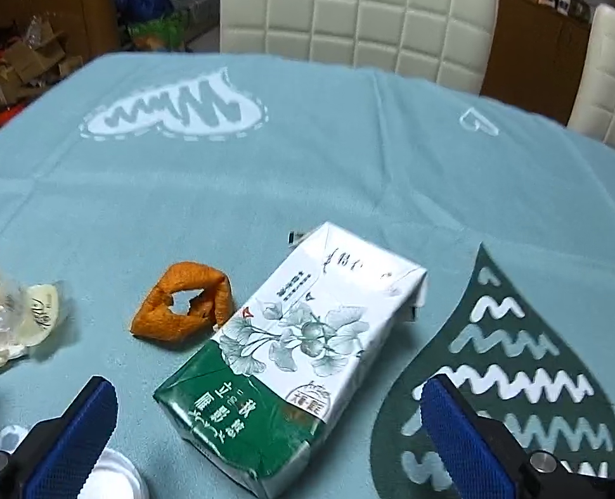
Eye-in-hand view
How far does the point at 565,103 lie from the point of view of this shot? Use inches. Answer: Around 59.0 inches.
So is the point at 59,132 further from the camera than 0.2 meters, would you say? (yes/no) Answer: Yes.
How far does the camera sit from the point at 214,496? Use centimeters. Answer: About 12.0 centimeters.
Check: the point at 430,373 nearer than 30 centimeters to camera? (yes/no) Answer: Yes.
